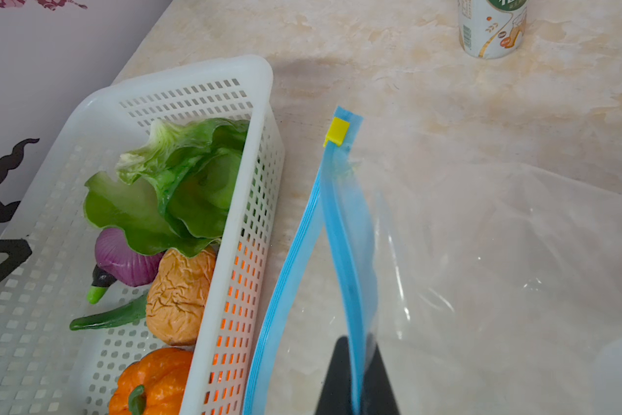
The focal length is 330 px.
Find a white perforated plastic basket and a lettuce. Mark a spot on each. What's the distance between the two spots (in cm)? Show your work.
White perforated plastic basket: pixel (11, 406), depth ~ 28.7 cm
Lettuce: pixel (168, 202), depth ~ 25.3 cm
Difference in the image plane ~ 23.1 cm
Depth difference = 28.7 - 25.3 = 3.4 cm
Straight-line distance = sqrt(difference in the image plane**2 + depth difference**2) = sqrt(23.1**2 + 3.4**2) = 23.3 cm
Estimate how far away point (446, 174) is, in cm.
31.1
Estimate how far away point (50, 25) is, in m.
0.555
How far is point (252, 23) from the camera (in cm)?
53.2
